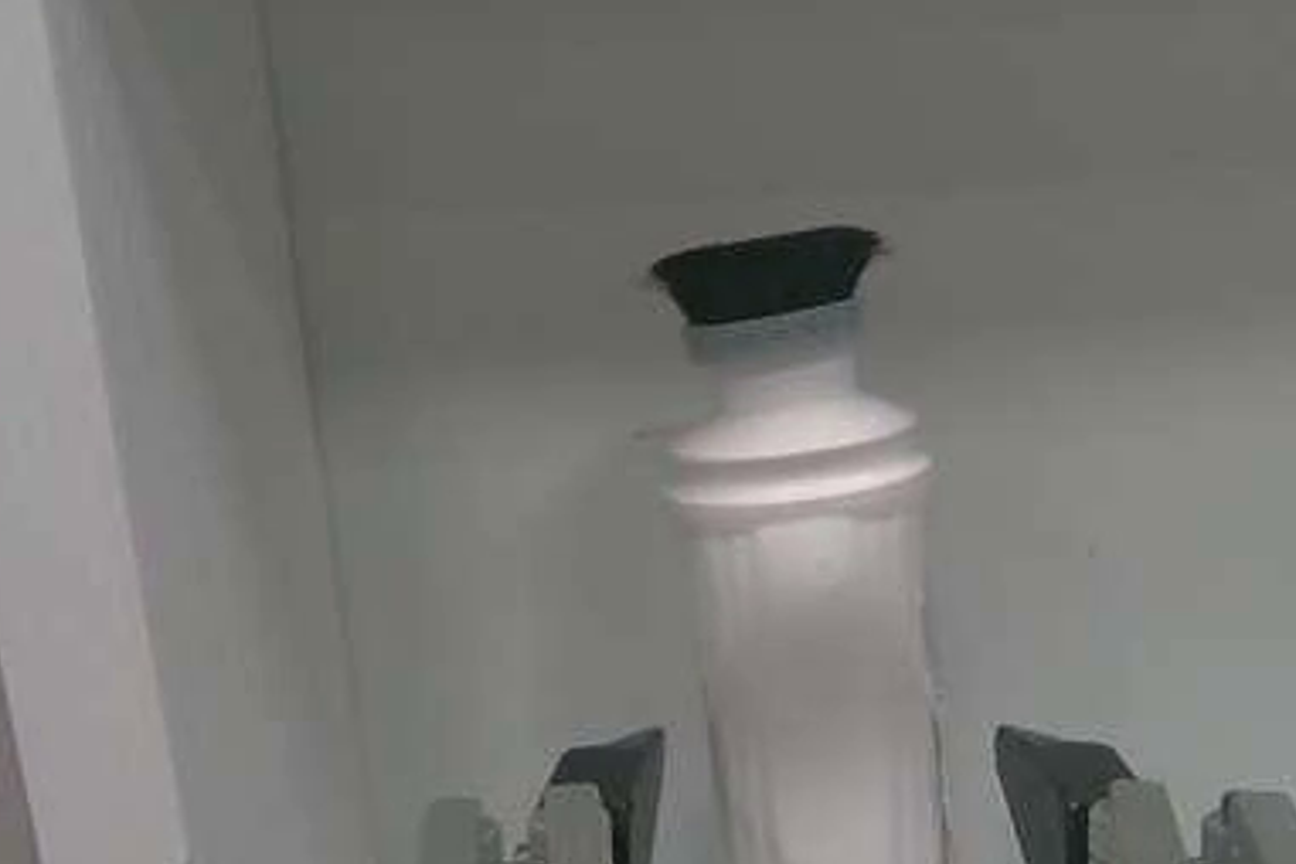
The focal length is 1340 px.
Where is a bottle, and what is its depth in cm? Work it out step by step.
Pixel: (807, 583)
Opposite edges: (700, 569), (924, 552)
Span in pixels = sqrt((924 - 700)**2 + (569 - 552)**2) = 225 px
Actual span ~ 3.2 cm
Depth = focal length * actual span / span in pixels = 1340 * 3.2 / 225 = 19.1 cm
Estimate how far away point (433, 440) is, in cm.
23.5
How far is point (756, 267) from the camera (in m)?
0.180
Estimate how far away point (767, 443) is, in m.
0.182
